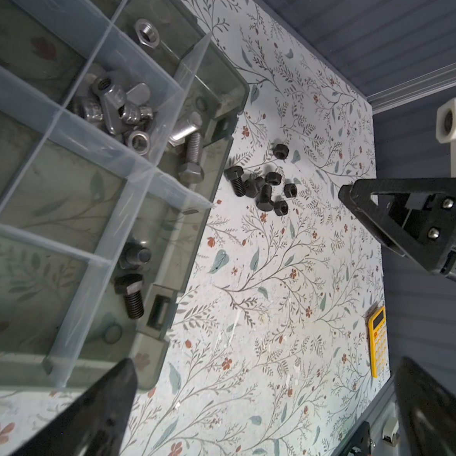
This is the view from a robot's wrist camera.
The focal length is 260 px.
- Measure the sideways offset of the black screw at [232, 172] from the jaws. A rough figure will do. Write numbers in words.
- left: four centimetres
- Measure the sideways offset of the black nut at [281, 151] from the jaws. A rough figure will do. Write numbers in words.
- right: three centimetres
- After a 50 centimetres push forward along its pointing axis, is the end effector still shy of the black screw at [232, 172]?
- no
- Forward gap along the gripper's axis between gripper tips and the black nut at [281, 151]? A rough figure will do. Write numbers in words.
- thirty-three centimetres
